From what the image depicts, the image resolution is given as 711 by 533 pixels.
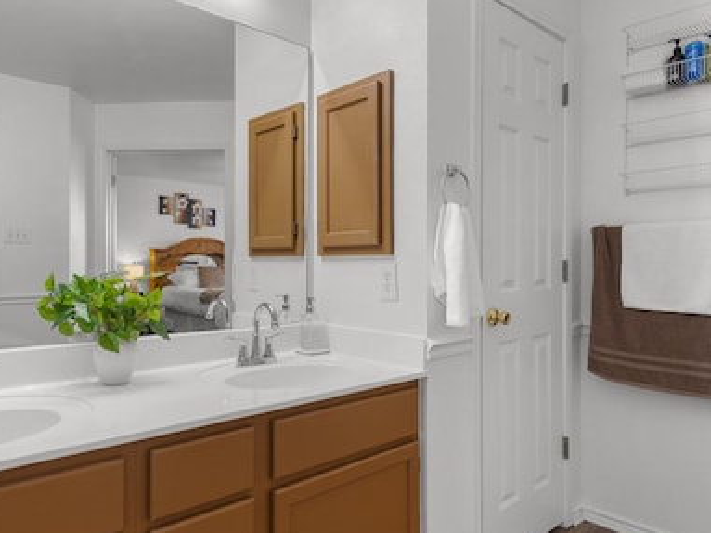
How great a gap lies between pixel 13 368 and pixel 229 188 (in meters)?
0.95

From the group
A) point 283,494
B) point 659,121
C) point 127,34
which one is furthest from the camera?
point 659,121

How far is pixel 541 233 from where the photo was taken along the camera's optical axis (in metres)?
2.48

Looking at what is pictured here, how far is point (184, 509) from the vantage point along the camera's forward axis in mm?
1284

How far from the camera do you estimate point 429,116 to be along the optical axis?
1917 millimetres

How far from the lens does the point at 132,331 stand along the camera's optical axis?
1.58 meters

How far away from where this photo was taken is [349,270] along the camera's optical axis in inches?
86.1

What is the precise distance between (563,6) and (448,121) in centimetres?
106

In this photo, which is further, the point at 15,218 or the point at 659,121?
the point at 659,121

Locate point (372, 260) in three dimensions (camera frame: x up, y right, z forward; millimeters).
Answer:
(22, 56, 2104)

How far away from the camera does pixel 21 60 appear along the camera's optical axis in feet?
5.11

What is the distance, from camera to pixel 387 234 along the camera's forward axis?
2.02 meters

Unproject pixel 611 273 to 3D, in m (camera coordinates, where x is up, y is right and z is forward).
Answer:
(-0.03, 1.09, 2.53)

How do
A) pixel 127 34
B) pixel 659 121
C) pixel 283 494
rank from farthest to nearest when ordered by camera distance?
pixel 659 121 → pixel 127 34 → pixel 283 494

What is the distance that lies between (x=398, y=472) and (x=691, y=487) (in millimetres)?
1363

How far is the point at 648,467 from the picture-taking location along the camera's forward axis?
8.28ft

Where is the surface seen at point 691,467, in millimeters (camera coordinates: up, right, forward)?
(-803, 1338, 2412)

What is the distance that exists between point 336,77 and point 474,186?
684mm

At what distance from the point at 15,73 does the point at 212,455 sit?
1.19 m

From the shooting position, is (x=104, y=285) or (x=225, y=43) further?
(x=225, y=43)

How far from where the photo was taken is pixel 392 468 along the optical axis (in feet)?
5.91

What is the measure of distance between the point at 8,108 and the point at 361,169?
115 centimetres
